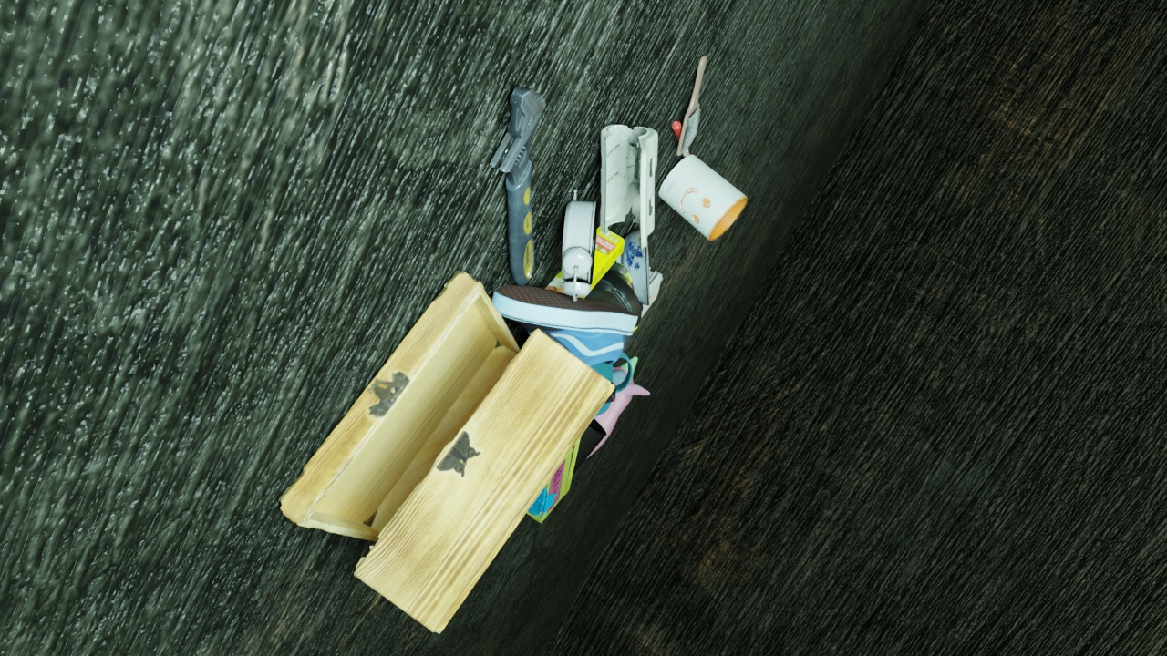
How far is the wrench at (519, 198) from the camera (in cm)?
80.6
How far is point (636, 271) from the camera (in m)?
1.19
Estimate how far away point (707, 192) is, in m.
1.20
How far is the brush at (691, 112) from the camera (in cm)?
111.6
